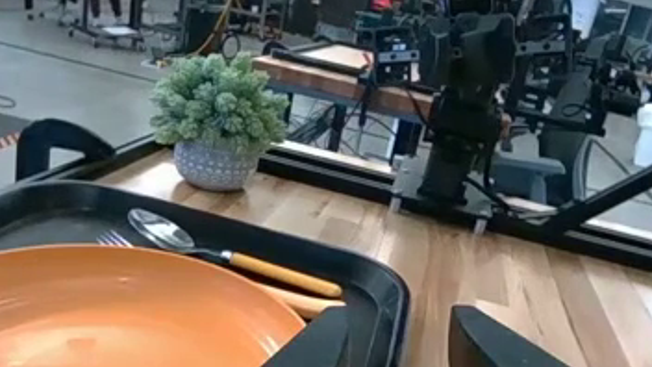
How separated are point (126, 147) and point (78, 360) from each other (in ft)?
1.311

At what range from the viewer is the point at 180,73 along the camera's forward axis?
664 mm

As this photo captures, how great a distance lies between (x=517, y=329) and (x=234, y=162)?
1.126 ft

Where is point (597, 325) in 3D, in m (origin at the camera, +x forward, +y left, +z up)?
(0.546, -0.257, -0.134)

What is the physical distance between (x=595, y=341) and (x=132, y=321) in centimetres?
38.8

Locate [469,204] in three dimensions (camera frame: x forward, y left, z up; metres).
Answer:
(0.746, -0.181, -0.027)

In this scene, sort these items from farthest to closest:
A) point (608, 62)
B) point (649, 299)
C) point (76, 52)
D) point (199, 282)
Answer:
point (76, 52) → point (608, 62) → point (649, 299) → point (199, 282)

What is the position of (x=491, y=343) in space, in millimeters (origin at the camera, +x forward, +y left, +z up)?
(86, -25, -24)

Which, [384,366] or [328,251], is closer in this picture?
[384,366]

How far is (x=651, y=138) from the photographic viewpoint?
4.923m

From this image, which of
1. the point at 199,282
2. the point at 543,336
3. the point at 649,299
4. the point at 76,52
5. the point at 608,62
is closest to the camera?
the point at 199,282

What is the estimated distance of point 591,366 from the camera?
18.51 inches

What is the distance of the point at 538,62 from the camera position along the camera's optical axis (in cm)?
58.5

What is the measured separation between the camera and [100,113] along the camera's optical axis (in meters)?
3.879

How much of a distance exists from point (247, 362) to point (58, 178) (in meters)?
0.335

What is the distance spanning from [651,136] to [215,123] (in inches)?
202.82

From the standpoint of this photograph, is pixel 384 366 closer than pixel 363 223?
Yes

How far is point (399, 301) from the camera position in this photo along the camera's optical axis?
18.26 inches

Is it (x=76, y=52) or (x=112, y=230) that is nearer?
(x=112, y=230)

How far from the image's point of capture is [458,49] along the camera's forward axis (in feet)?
1.767

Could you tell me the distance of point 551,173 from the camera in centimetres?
200.7

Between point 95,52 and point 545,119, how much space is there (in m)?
4.501

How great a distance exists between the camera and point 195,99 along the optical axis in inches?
25.45
